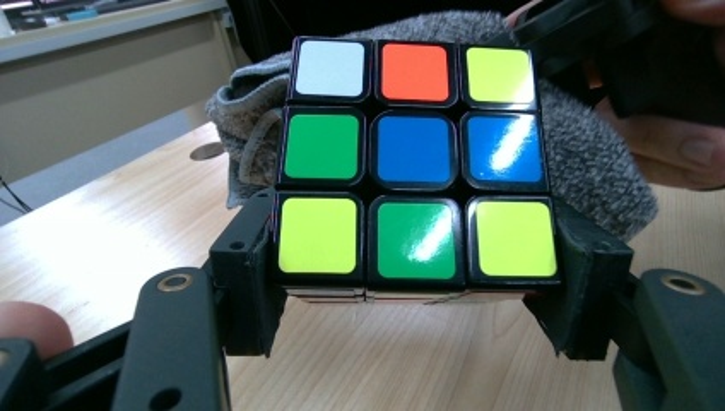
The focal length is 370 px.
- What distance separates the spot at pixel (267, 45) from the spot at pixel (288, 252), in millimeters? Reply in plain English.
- The 3D distance between the spot at pixel (267, 45) and the spot at pixel (288, 252) comes to 1495 mm.
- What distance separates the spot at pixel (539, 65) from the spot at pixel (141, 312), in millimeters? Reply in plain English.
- The 3D distance between the spot at pixel (539, 65) and the spot at pixel (141, 312) comes to 135 mm.
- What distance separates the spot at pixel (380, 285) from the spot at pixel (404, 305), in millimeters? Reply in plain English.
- The 3D distance between the spot at pixel (380, 285) and the spot at pixel (404, 305) comes to 173 mm.
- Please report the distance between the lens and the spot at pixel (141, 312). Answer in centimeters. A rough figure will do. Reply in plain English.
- The camera is separated from the spot at pixel (141, 312) by 6 cm.
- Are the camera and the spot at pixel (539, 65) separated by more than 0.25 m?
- No
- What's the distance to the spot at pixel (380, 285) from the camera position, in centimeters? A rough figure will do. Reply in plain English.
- The camera is separated from the spot at pixel (380, 285) by 7 cm.
